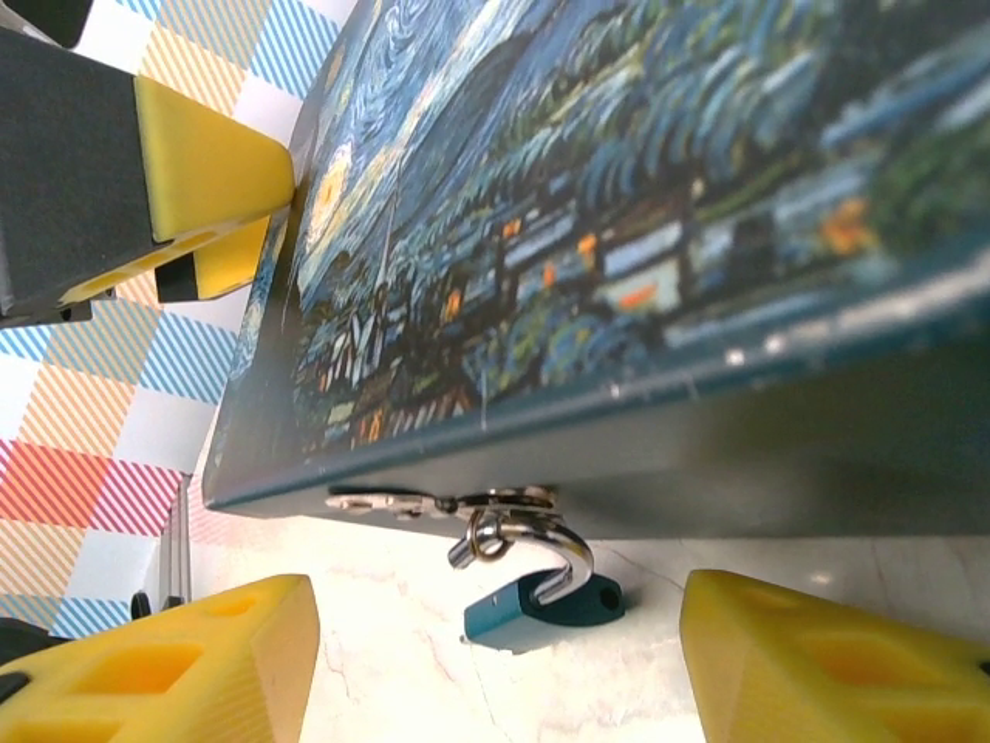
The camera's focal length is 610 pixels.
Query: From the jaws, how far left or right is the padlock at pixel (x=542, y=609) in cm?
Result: right: 0.8
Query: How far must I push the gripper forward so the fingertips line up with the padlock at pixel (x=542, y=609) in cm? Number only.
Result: 1.3
